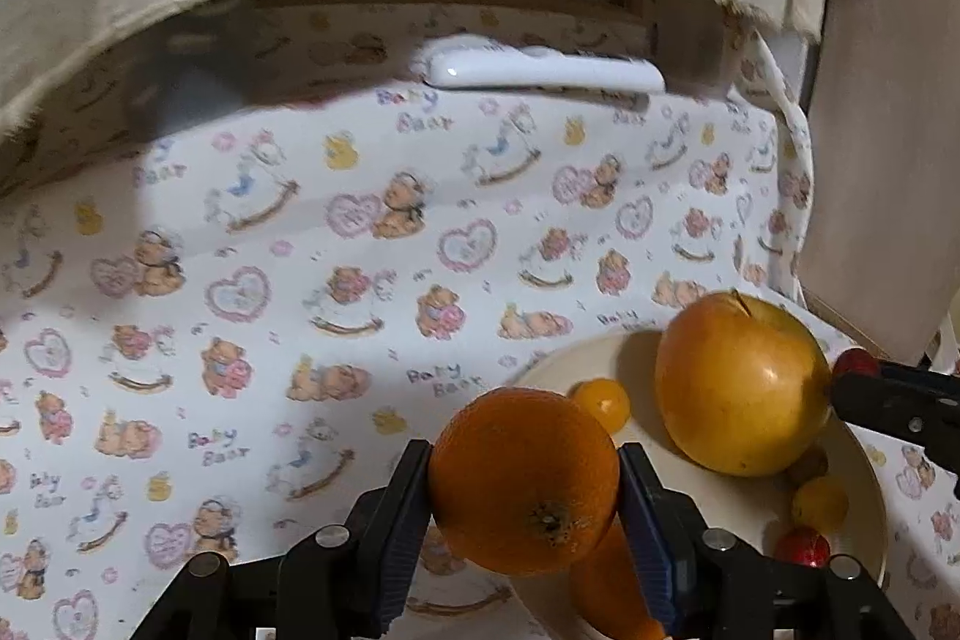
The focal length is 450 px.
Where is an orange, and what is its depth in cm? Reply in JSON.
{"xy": [602, 396], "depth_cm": 20.7}
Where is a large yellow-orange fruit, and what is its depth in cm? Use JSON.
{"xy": [740, 379], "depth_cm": 16.1}
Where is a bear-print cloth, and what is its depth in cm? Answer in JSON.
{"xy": [199, 340], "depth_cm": 19.9}
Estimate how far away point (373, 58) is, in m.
0.242
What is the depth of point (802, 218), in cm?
34.6
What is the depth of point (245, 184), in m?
0.170
